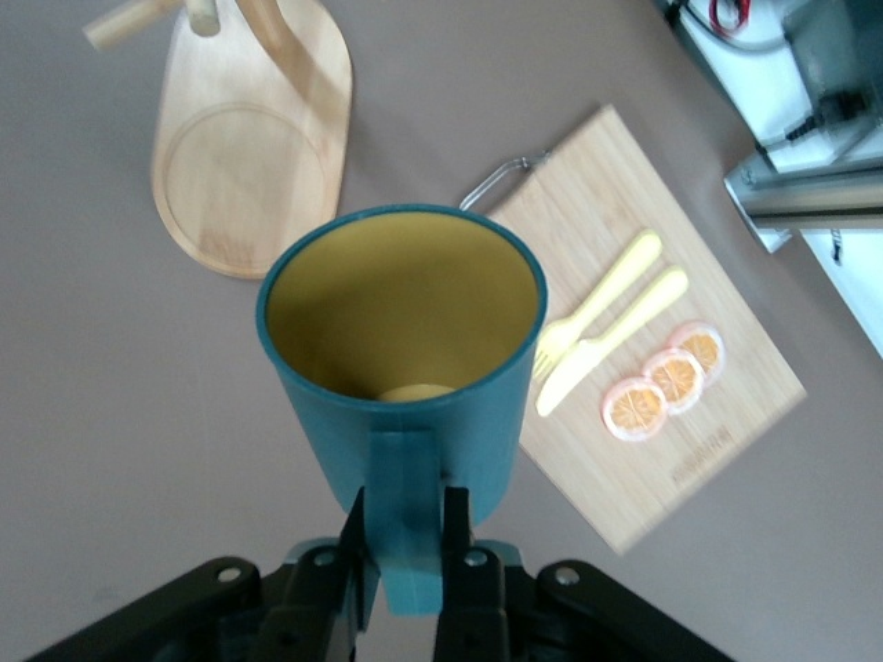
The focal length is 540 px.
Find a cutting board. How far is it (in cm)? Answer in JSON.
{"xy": [250, 145], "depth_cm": 40.4}
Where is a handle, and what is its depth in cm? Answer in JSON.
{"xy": [645, 247], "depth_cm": 45.2}
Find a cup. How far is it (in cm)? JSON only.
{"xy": [400, 316], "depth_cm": 20.6}
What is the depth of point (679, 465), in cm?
50.5
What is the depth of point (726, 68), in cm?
46.4
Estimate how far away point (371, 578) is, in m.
0.137
